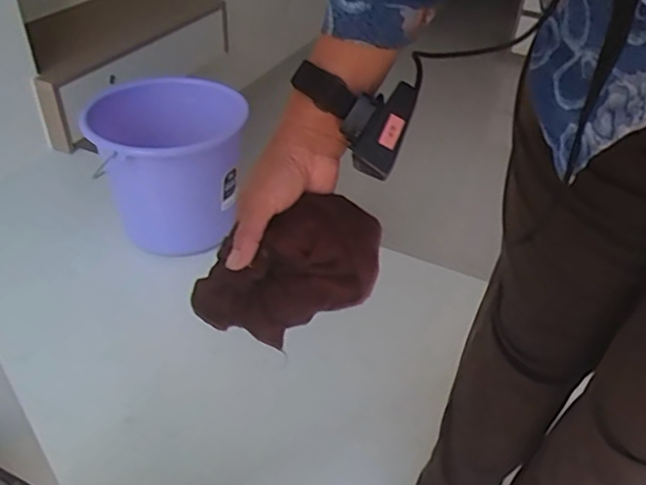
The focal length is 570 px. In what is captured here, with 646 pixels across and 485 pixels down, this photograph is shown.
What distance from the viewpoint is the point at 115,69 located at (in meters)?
2.121

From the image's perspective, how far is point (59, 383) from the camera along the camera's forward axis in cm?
115.2

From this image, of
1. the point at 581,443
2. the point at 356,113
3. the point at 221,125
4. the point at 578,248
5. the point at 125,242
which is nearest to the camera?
the point at 356,113

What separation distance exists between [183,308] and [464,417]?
0.815 m

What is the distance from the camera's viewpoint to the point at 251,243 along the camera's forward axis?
0.449 meters

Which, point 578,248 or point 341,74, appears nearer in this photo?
point 341,74

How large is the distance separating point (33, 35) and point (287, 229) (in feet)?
6.310

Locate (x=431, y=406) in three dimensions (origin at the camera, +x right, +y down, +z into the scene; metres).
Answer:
(0.204, 0.311, 1.081)

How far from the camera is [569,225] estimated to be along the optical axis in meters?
0.513

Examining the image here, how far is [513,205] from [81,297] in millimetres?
1009

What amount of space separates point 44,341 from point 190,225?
427 mm

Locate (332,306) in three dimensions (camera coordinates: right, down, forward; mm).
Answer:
(9, 57, 510)

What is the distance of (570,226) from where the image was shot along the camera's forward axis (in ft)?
1.682

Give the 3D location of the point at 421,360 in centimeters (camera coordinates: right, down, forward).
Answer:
(18.6, 22.3, 107.6)

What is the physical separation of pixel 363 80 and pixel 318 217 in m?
0.113

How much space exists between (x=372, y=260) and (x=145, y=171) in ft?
2.991

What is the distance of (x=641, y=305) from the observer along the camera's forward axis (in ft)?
1.733

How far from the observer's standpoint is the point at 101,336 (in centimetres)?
125.6

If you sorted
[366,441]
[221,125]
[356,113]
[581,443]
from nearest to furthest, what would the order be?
[356,113] < [581,443] < [366,441] < [221,125]

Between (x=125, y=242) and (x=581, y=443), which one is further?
(x=125, y=242)

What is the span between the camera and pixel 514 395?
675 mm

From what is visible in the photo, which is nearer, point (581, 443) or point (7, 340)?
point (581, 443)

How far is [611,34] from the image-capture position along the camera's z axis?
351 millimetres
